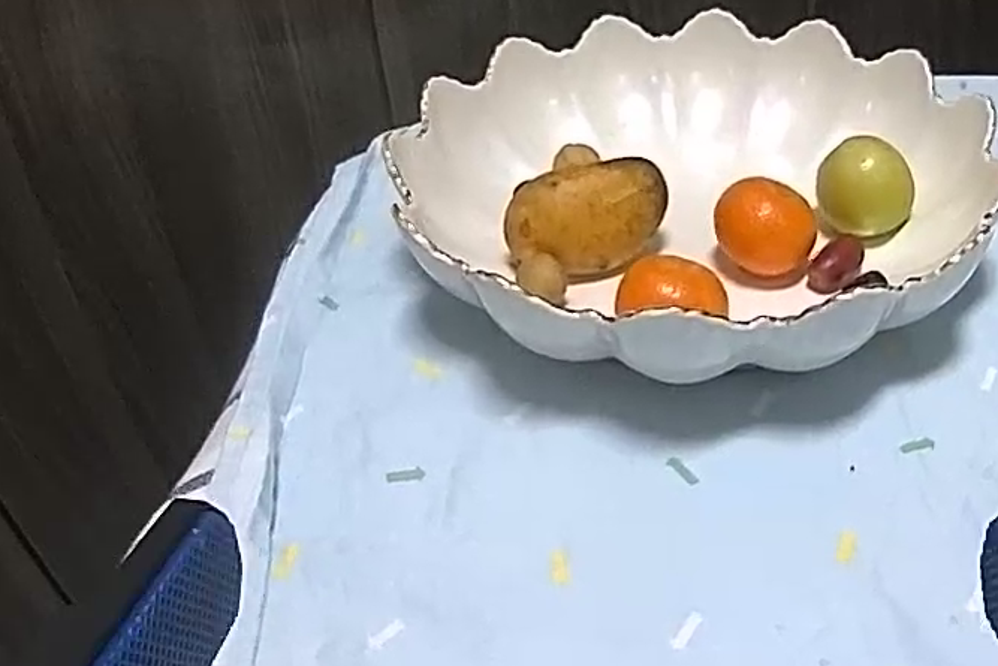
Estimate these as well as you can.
Question: State which way the white scalloped bowl at pixel column 715, row 104 must move sideways for it to be horizontally centred in the photo.
A: right
B: left
Answer: B: left

Question: Is the brown potato at pixel column 591, row 219 over 7 cm across?
A: No
B: Yes
Answer: A: No

Question: Considering only the image's vertical axis, to reach the brown potato at pixel column 591, row 219, which way does the white scalloped bowl at pixel column 715, row 104 need to move?
A: up
B: down
Answer: B: down

